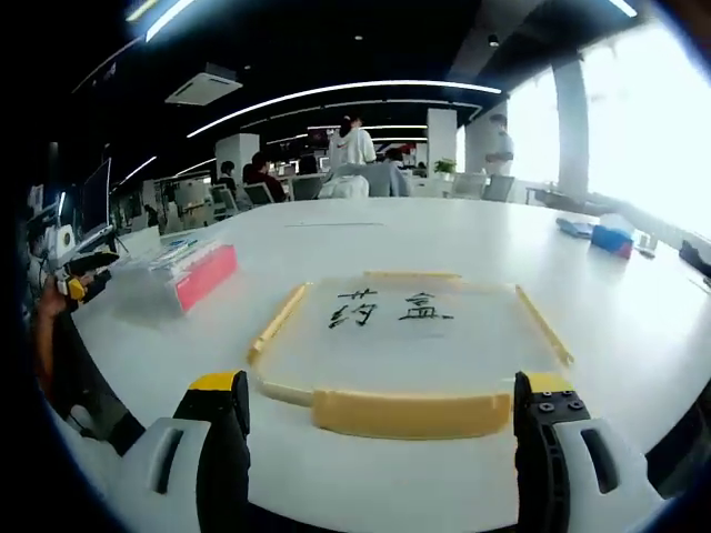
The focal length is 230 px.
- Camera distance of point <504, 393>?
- 12.6 cm
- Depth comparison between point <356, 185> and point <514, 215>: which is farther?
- point <356, 185>
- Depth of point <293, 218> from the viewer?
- 80.2 cm
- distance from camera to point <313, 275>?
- 33.1 cm
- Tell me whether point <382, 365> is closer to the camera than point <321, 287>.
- yes
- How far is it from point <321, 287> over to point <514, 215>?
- 85.2 cm
